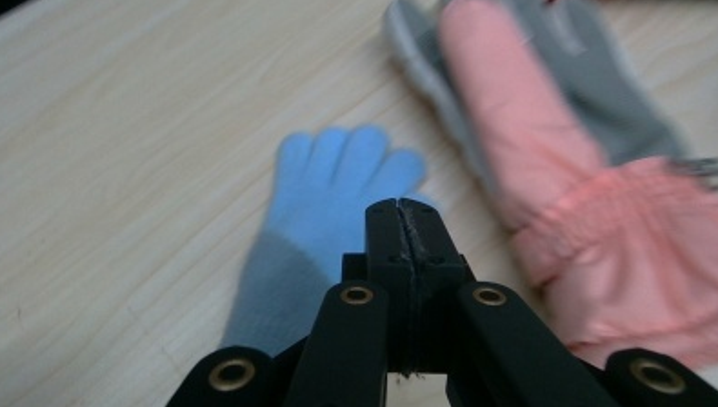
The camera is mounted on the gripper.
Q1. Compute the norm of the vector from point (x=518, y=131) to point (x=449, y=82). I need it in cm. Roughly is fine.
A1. The distance is about 5 centimeters.

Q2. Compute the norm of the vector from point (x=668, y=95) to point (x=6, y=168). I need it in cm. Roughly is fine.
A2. The distance is about 36 centimeters.

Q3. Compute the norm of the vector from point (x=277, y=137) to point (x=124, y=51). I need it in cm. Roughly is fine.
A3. The distance is about 12 centimeters.

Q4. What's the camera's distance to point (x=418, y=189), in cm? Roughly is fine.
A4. Its depth is about 19 centimeters.

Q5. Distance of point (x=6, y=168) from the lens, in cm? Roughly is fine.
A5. The depth is 22 centimeters.

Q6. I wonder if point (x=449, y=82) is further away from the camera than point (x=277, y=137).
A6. No.

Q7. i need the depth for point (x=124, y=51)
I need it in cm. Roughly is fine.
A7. 25 centimeters, roughly.

